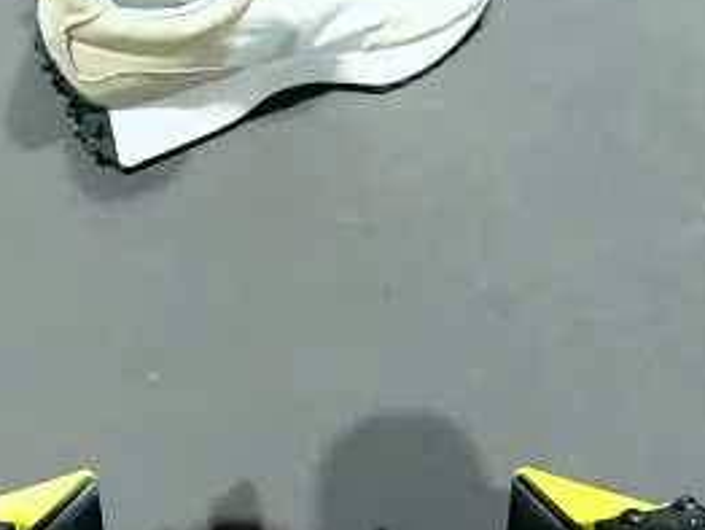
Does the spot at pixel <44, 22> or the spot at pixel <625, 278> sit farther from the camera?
spot at pixel <625, 278>
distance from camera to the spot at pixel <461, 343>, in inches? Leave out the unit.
10.3
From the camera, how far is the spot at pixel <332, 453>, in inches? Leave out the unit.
9.3
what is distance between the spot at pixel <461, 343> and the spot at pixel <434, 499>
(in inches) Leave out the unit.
2.9
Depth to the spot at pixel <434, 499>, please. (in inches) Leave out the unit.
9.0
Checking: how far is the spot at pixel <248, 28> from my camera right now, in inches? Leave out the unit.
9.9
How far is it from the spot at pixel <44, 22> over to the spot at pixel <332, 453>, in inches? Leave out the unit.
9.3
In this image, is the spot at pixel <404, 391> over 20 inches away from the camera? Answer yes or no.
No.
